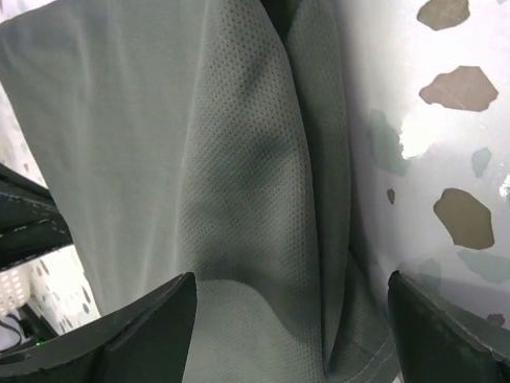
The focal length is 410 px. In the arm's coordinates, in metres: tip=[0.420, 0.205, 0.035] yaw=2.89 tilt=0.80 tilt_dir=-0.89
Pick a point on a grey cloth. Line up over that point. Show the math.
Grey cloth: at (137, 96)
Where the gripper would land: (291, 283)
Error right in the picture ≈ -0.096 m
Error up in the picture ≈ 0.057 m
Picture right, in the arm's axes = (cos(yaw), sin(yaw)) = (cos(2.89), sin(2.89)) = (-0.969, 0.249)
Picture up, in the arm's axes = (-sin(yaw), cos(yaw)) = (-0.249, -0.969)
Move = error right × picture right + error up × picture up = -0.096 × (-0.969, 0.249) + 0.057 × (-0.249, -0.969) = (0.079, -0.079) m
New position = tip + move = (0.420, 0.205) + (0.079, -0.079) = (0.499, 0.126) m
Distance to move = √(0.079² + (-0.079)²) = 0.112 m
Lined up before the move (within 0.02 m)? 0.112 ≥ 0.02, so no
